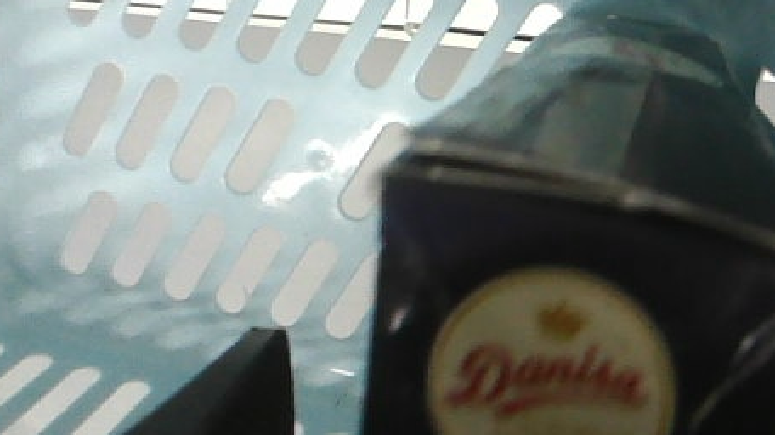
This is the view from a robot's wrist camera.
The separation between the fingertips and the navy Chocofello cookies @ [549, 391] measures 4.5 cm.
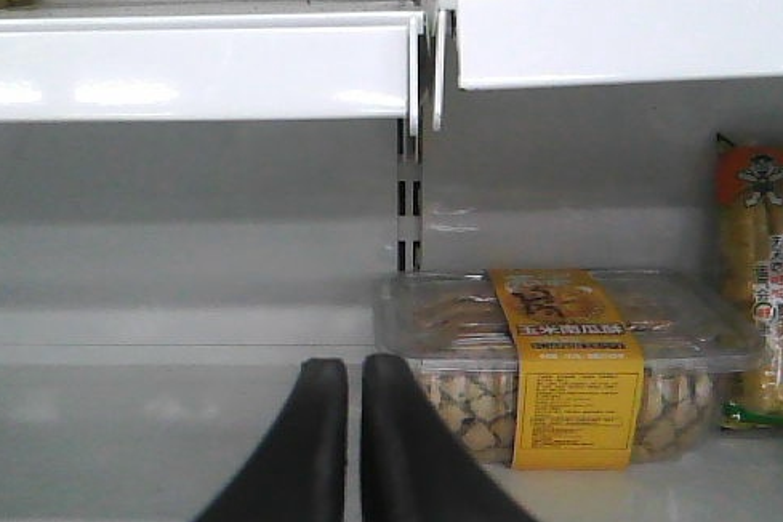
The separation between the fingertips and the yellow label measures 37.4 cm.
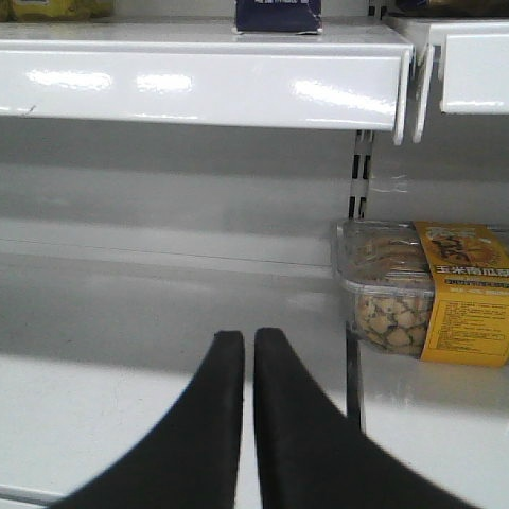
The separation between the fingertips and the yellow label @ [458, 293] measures 36.5 cm.
